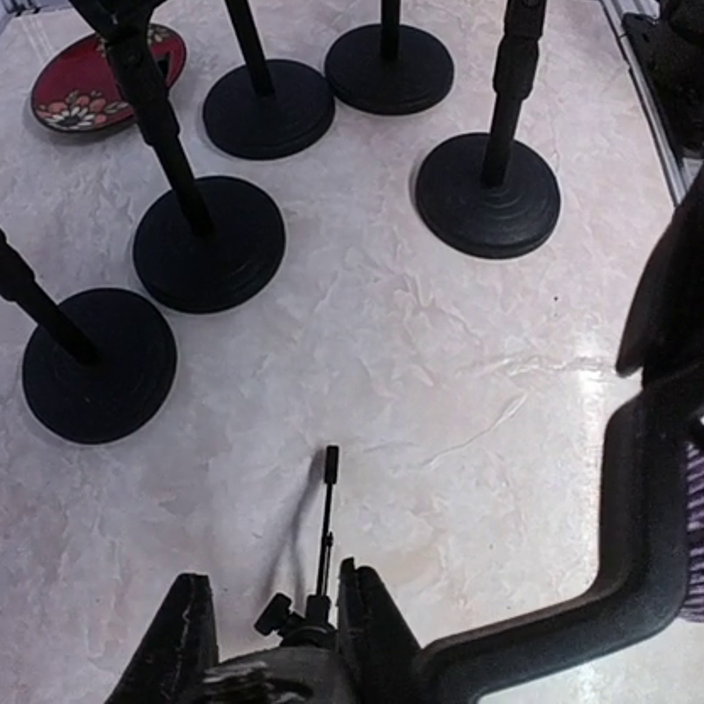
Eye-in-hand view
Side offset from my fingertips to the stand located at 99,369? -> left 11.1 cm
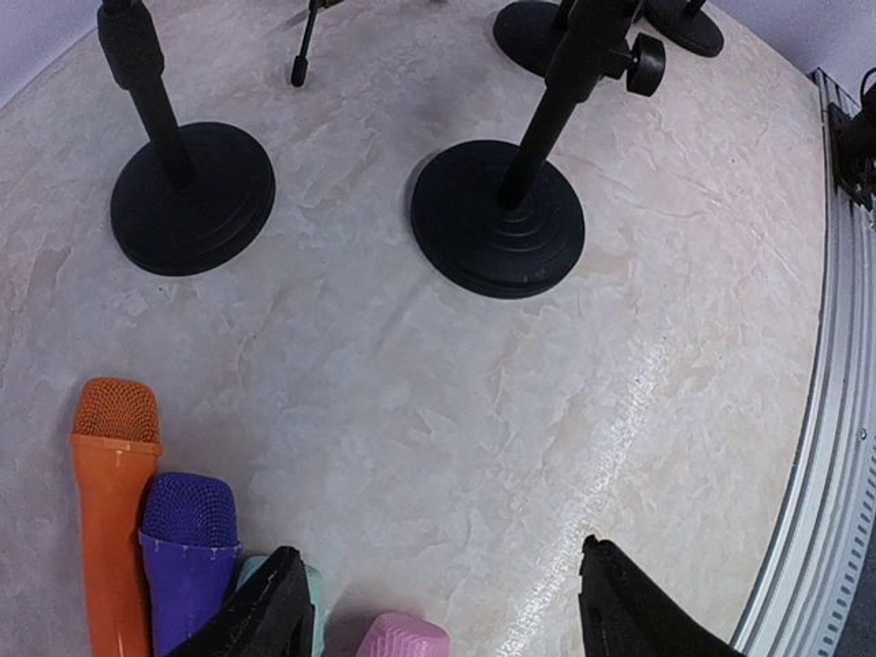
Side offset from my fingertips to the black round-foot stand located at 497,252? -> right 3.4 cm
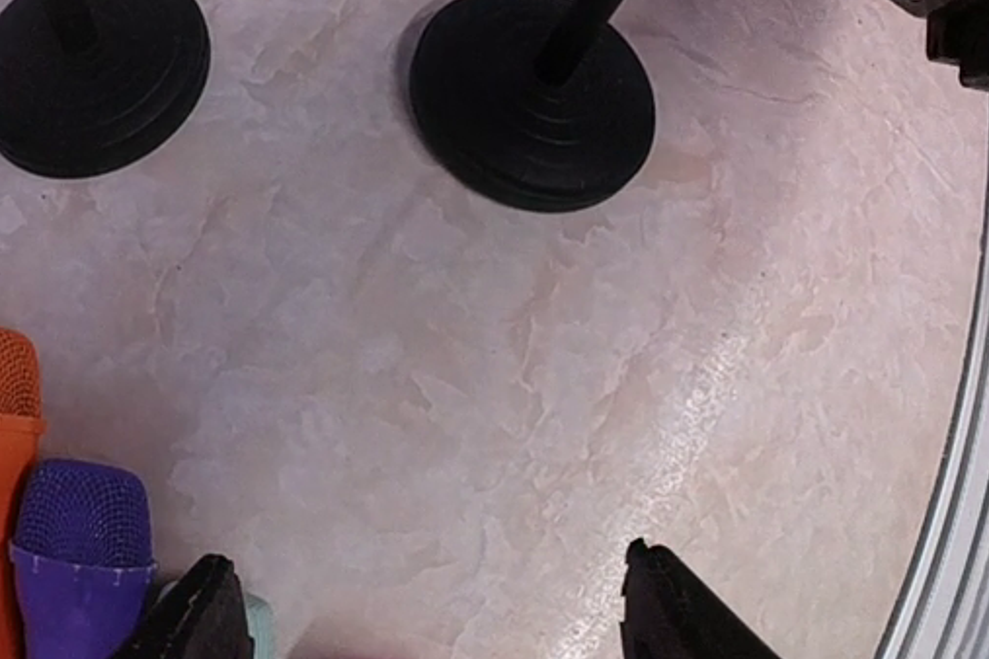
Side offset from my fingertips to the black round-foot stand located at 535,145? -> right 4.4 cm
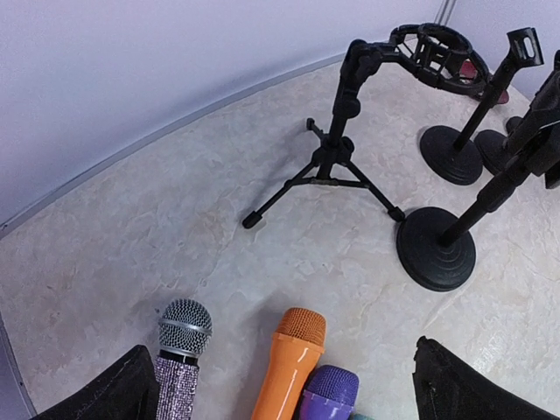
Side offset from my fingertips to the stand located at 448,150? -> right 25.2 cm
